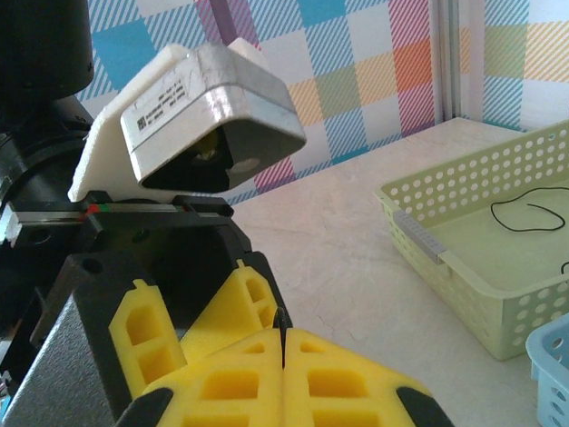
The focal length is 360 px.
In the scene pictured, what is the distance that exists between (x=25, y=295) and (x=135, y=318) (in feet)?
0.130

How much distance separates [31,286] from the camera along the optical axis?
10.9 cm

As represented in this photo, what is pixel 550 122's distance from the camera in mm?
599

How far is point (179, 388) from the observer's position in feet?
0.211

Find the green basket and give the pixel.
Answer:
(500,259)

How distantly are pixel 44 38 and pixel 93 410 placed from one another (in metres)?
0.122

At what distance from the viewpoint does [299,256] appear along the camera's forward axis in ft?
1.581

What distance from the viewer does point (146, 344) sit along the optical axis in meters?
0.095

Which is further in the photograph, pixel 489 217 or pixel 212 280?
pixel 489 217

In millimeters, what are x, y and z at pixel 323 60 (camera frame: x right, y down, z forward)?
(74, -291, 678)

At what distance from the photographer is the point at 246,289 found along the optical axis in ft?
0.467

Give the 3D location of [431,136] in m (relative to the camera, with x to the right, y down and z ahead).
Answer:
(0.287, -0.150, 0.699)

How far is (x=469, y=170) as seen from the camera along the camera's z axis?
0.433 m

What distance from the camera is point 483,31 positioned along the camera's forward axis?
656 mm

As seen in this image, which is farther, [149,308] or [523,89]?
[523,89]

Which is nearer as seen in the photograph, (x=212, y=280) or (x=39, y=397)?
(x=39, y=397)

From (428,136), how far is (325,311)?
0.472 m

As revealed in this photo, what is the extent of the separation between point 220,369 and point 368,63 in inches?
29.11
